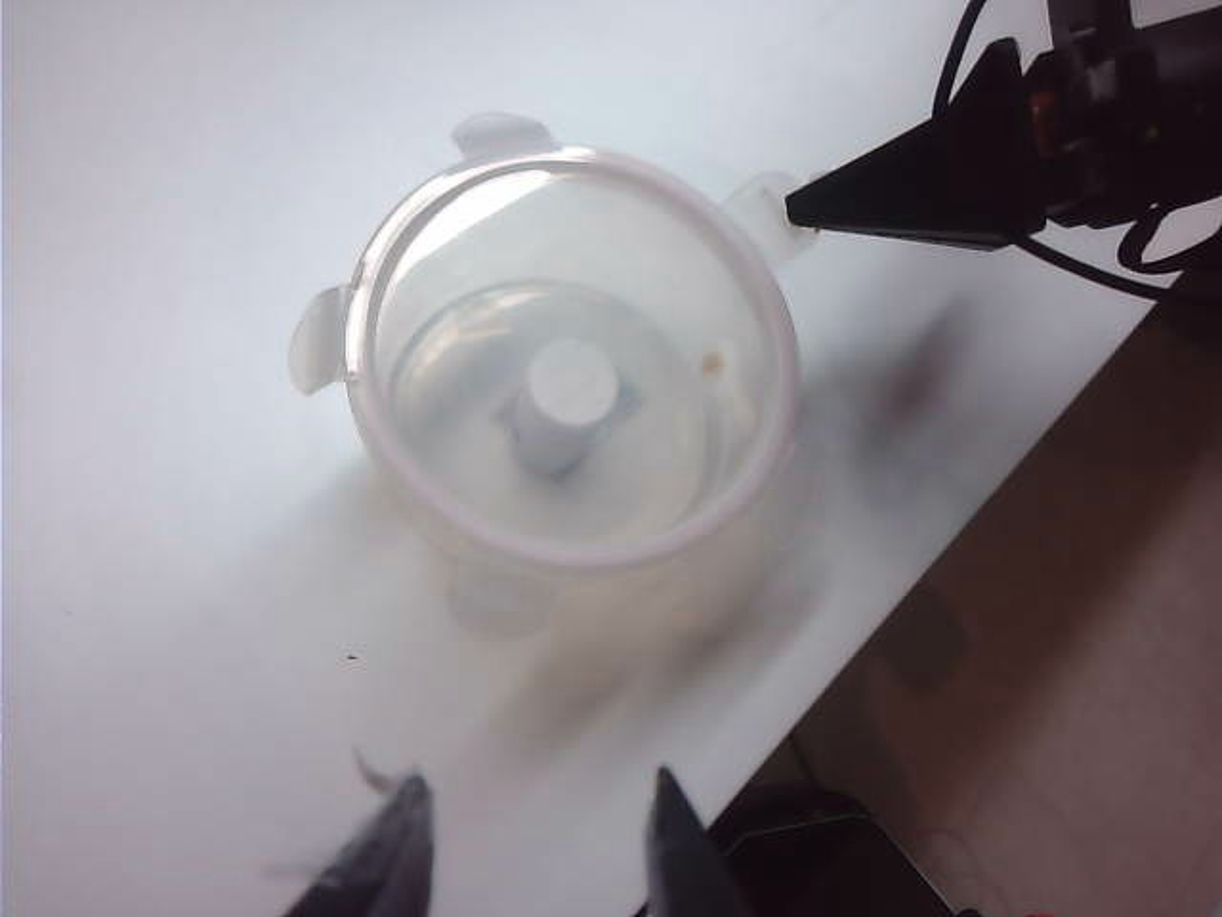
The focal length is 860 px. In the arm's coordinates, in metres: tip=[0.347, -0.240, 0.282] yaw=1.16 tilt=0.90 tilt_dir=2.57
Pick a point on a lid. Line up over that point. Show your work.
Lid: pixel (569, 362)
Where the gripper would land: (464, 802)
Error right in the image ≈ 0.021 m
Error up in the image ≈ 0.147 m
Image right, in the arm's axes = (cos(yaw), sin(yaw)) = (cos(1.16), sin(1.16)) = (0.399, 0.917)
Image up, in the arm's axes = (-sin(yaw), cos(yaw)) = (-0.917, 0.399)
Move = error right × image right + error up × image up = 0.021 × (0.399, 0.917) + 0.147 × (-0.917, 0.399) = (-0.126, 0.078) m
Goal = tip + move = (0.347, -0.240) + (-0.126, 0.078) = (0.221, -0.162) m
Distance to move = √((-0.126)² + 0.078²) = 0.148 m
Lined up before the move (within 0.02 m)? 0.148 ≥ 0.02, so no
